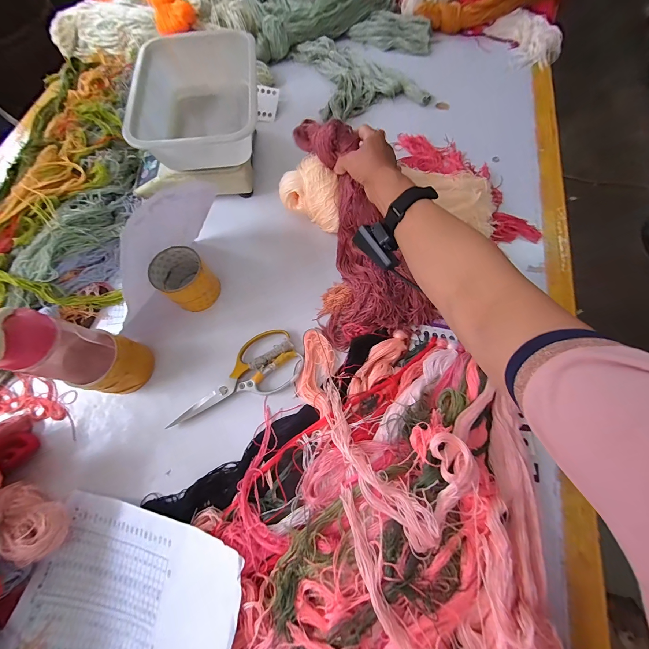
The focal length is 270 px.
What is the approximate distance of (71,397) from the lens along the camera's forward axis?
42.9cm

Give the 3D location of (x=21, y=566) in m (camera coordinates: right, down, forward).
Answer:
(-0.366, 0.292, 0.330)

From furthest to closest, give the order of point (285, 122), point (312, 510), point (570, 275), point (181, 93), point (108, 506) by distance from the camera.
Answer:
point (285, 122)
point (181, 93)
point (570, 275)
point (108, 506)
point (312, 510)

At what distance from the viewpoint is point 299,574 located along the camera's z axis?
301mm

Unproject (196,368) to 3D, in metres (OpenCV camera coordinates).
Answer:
(-0.216, 0.074, 0.461)

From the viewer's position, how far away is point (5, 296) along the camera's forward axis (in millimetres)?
425

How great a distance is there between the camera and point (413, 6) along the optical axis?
73.7 cm

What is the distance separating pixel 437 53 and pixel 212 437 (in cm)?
101.6

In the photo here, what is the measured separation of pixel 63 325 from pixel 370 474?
0.403 meters

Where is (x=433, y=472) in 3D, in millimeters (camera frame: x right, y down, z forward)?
(133, 180, 333)

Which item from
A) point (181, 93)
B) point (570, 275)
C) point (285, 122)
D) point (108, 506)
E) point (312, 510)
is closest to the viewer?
point (312, 510)

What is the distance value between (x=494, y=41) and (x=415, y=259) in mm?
852

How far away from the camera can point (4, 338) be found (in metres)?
0.266

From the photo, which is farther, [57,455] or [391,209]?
[57,455]

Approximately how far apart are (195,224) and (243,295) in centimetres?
14.3

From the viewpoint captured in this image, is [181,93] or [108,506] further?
[181,93]

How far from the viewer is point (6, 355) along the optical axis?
267 millimetres

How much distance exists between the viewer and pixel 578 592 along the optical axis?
1.107 ft

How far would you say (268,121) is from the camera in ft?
2.063

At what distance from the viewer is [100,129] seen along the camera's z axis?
533 millimetres

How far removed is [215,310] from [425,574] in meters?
0.459

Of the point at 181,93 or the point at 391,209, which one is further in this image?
the point at 181,93

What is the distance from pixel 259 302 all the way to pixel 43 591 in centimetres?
47.4
